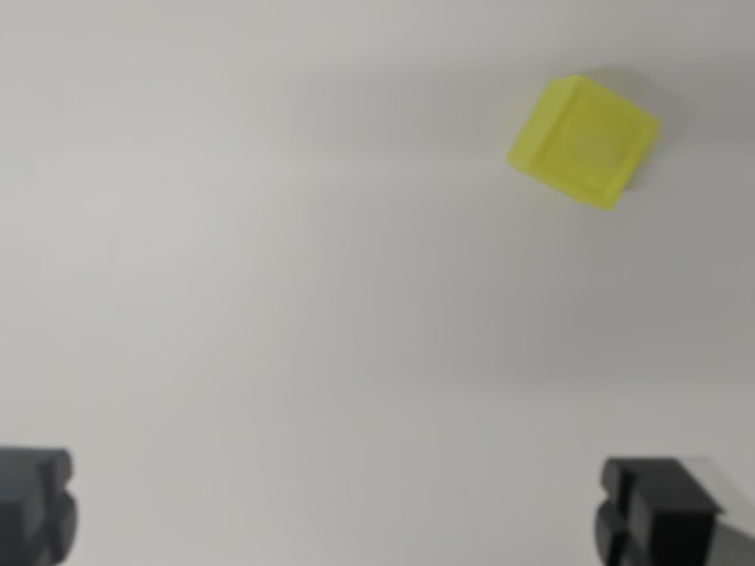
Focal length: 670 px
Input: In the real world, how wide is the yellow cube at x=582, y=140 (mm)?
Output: 64
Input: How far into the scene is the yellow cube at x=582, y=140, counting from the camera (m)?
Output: 0.36
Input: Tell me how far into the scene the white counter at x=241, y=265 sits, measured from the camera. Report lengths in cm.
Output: 43
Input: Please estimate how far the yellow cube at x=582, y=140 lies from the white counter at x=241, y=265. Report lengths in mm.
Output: 217
